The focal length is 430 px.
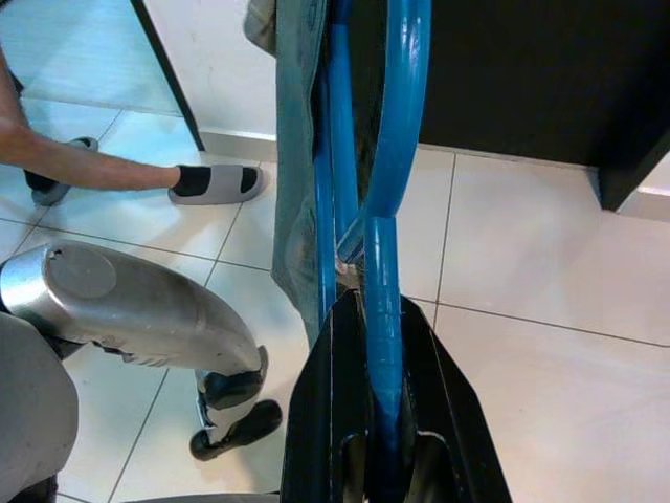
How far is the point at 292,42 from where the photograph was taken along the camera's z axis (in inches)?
6.12

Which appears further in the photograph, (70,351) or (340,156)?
(70,351)

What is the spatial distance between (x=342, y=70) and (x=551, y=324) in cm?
93.3

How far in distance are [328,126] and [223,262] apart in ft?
3.046

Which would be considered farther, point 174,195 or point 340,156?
point 174,195

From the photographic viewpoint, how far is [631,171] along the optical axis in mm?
932

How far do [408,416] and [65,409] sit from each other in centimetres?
30.9

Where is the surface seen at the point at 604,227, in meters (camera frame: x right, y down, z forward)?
(0.646, -0.032, 1.008)

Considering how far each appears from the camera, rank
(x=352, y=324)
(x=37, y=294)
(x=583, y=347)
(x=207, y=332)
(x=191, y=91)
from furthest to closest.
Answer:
(x=191, y=91) > (x=583, y=347) > (x=207, y=332) > (x=37, y=294) > (x=352, y=324)

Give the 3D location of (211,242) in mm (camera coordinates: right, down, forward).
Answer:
(-306, 3, 1059)

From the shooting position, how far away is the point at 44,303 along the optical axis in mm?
317

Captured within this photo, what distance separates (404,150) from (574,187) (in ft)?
3.848

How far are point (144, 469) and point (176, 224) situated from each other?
56.3 centimetres

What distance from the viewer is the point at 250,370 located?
1.868 ft

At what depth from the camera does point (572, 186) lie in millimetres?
1070

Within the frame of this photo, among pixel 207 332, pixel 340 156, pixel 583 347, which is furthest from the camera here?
pixel 583 347

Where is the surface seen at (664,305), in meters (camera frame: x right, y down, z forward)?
(0.712, 0.139, 0.908)

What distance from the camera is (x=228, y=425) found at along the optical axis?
2.263ft

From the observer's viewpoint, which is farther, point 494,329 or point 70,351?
point 494,329

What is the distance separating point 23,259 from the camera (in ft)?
1.095

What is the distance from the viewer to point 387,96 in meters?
0.064

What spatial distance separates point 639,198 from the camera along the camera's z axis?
3.178 ft

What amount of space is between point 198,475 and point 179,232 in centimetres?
56.4
